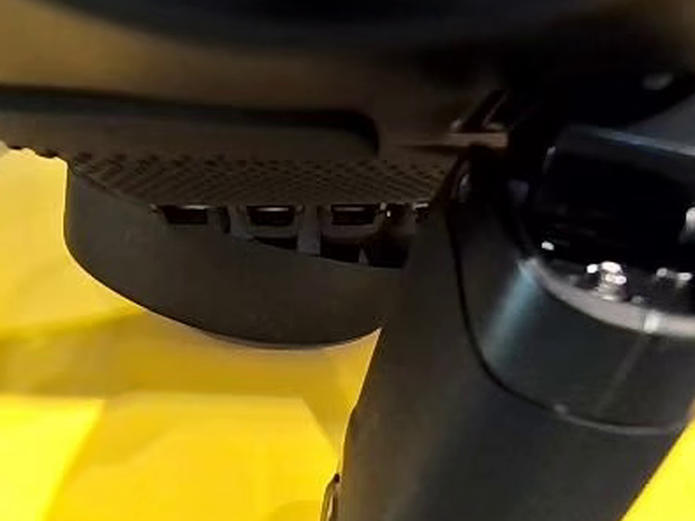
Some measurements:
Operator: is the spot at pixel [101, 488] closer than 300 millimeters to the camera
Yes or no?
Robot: yes
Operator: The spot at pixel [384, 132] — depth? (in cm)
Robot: 6.2 centimeters from the camera.
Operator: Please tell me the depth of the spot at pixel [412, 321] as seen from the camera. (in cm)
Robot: 6.9 centimeters from the camera.
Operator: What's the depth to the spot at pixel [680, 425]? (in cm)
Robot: I'd say 5.8 centimeters.
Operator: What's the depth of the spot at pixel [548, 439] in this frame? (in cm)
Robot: The camera is 5.9 centimeters from the spot at pixel [548, 439].
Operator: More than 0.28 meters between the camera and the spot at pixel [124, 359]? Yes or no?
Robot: no
